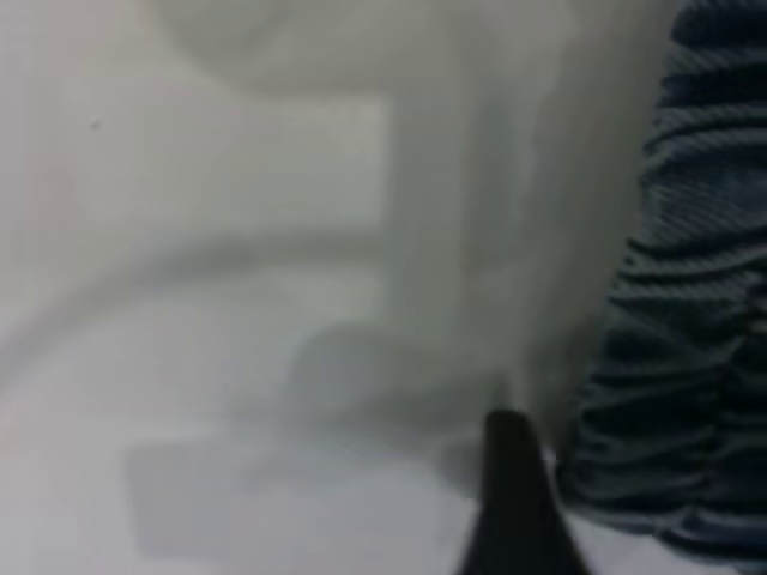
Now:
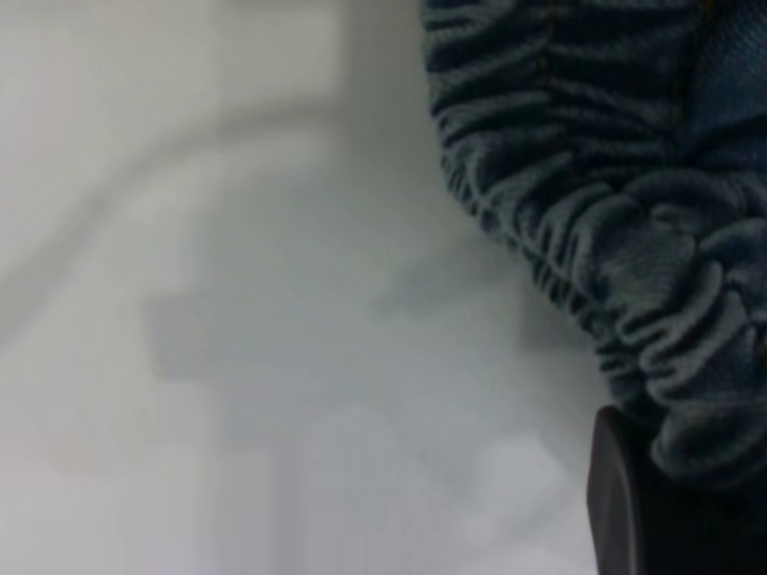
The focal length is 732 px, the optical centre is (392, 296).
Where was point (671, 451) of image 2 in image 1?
on the gripper
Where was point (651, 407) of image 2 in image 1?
moved
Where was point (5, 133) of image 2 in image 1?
out of view
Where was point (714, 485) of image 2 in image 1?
on the gripper
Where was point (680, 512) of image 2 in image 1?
on the gripper
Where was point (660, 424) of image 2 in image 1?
on the gripper
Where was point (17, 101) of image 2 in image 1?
out of view
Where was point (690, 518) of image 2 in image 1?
on the gripper
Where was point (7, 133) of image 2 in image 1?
out of view
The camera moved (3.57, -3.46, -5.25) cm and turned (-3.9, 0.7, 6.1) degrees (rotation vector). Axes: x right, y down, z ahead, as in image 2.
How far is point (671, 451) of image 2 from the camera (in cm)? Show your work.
Match in image 1: it moves with the camera, so can't triangulate
Depth by eye ≈ 11.0 cm
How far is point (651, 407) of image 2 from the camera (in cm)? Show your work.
Match in image 1: it moved, so can't triangulate
Depth by eye ≈ 11.9 cm
